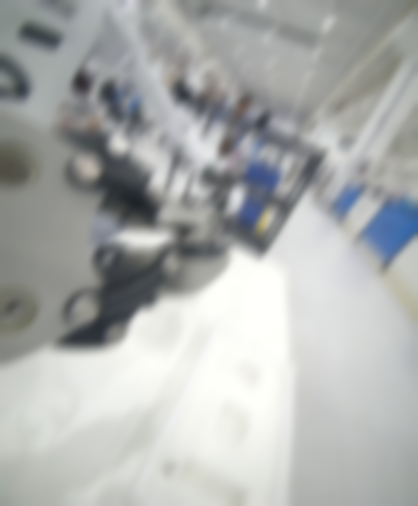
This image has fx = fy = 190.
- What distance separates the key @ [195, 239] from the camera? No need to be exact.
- 0.1 metres.
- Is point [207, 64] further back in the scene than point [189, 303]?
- Yes.
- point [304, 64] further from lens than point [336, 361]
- Yes.
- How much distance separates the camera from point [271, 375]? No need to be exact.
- 0.4 metres.
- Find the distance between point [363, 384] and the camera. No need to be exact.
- 1.2 metres.
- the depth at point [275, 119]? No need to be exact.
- 5.5 metres.
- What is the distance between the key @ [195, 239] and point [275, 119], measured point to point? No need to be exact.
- 6.7 metres.
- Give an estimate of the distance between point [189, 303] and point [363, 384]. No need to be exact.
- 1.5 metres.
